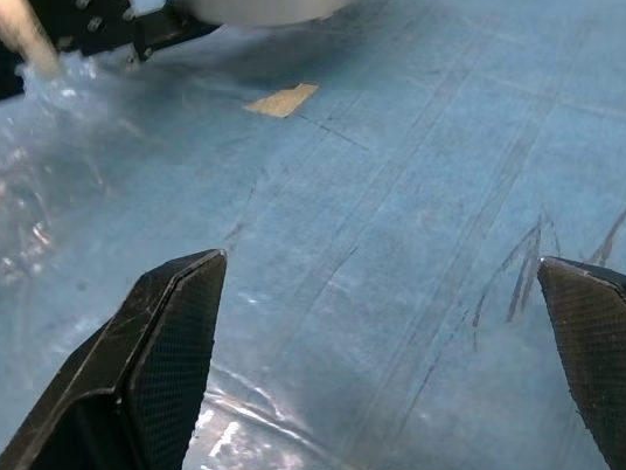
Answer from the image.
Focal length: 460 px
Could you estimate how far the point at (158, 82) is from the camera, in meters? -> Estimated at 0.259 m.
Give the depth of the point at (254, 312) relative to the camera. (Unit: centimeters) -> The camera is 15.2 cm from the point at (254, 312).
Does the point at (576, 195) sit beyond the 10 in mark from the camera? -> no
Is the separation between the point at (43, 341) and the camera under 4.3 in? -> no
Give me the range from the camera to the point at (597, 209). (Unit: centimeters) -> 14.1 cm or so.
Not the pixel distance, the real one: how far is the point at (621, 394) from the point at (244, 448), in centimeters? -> Best guess: 9.3 cm.
